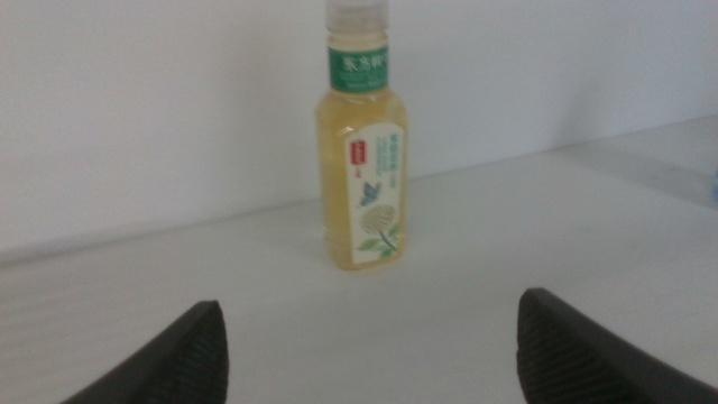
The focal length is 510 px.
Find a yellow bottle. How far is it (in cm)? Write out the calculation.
Location: (360, 110)
Endpoints: (318, 134), (406, 134)
Size in pixels = 406 - 318 = 88 px
Physical size ≈ 6.2 cm
Depth = focal length * physical size / size in pixels = 510 * 6.2 / 88 = 35.9 cm
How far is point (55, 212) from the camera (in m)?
0.433
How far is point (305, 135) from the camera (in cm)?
47.1
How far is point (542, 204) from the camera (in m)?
0.485
